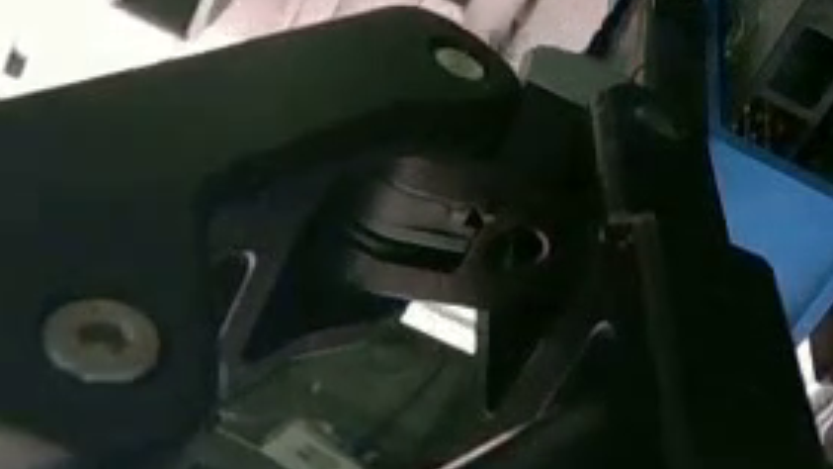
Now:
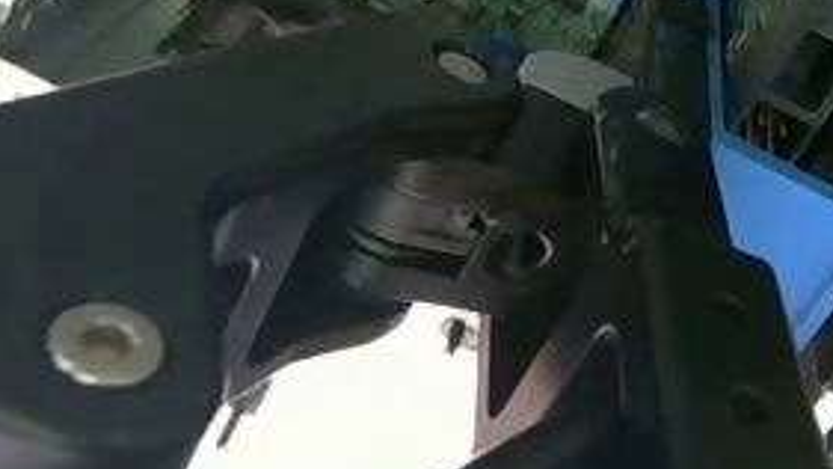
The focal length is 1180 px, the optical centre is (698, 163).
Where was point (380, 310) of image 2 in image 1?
on the gripper
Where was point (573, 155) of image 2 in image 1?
moved
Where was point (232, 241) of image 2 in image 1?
on the gripper
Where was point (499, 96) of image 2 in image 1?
on the gripper
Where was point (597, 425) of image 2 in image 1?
on the gripper
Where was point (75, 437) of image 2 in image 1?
on the gripper
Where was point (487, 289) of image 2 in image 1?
on the gripper
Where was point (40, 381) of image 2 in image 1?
on the gripper
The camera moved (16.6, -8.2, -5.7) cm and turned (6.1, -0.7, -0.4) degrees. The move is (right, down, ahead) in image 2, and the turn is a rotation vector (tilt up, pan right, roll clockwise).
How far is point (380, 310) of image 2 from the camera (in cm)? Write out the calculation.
Same point in image 1: it moves with the camera, so can't triangulate
Depth ≈ 10.8 cm
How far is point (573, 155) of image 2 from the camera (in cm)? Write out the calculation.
Same point in image 1: it moved, so can't triangulate
Depth ≈ 12.0 cm
